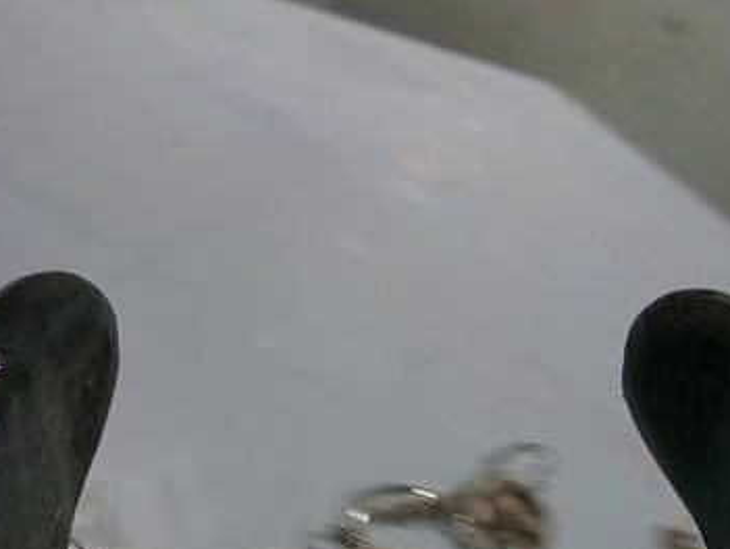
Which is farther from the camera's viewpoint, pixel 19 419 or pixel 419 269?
pixel 419 269

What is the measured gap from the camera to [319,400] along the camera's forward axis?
0.278 metres

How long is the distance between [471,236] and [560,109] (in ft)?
1.558

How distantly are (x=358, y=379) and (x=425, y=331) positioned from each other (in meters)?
0.062

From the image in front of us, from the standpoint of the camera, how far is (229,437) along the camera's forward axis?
0.799ft

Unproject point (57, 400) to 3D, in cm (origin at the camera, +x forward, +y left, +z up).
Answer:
(8.0, 2.9, -1.2)

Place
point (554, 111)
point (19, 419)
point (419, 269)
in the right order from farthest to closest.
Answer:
point (554, 111) > point (419, 269) > point (19, 419)

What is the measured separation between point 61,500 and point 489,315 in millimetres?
321

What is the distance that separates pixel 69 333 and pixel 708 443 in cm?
6.7

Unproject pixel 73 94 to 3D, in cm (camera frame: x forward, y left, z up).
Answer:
(42.9, 15.1, 9.4)

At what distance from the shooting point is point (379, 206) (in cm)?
46.1

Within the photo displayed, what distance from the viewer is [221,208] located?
0.378 meters

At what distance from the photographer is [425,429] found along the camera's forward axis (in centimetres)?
28.8

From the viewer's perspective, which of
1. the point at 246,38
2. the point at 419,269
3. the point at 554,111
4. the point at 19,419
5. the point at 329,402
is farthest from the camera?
the point at 554,111

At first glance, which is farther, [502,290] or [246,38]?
[246,38]

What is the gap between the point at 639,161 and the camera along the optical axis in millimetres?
843

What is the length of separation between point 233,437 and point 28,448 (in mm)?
174

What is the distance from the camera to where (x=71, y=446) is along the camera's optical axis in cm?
8.6

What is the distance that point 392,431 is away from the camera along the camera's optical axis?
27.9cm

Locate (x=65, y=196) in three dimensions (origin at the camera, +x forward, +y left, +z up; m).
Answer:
(0.330, 0.119, 0.031)

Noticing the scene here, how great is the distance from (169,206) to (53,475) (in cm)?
28.8

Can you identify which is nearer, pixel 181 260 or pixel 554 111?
pixel 181 260

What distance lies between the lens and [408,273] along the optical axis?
0.398 m
